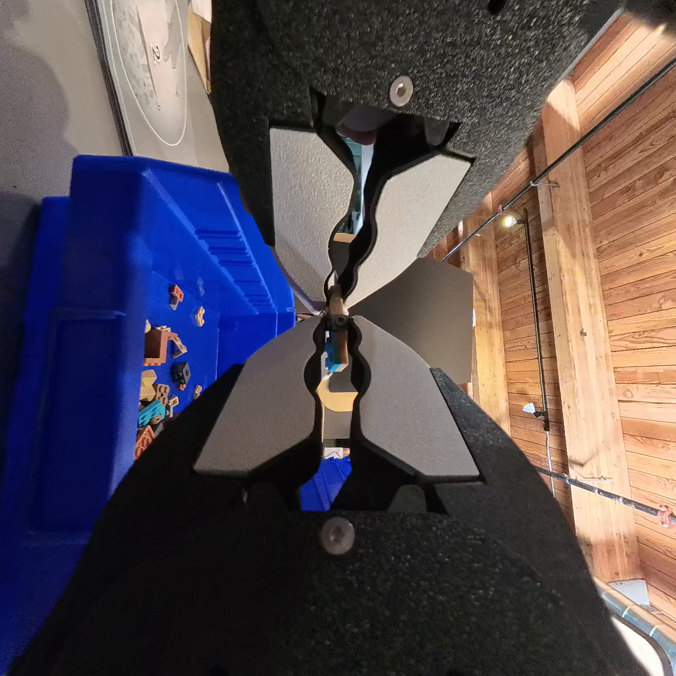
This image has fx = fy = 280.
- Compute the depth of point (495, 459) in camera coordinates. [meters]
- 0.068 m.
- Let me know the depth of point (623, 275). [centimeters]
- 224.5 cm.
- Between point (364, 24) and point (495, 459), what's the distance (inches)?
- 4.0 in.
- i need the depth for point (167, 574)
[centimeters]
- 4.5 cm.
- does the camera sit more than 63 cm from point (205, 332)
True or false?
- False.
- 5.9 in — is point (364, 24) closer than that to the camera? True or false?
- True.
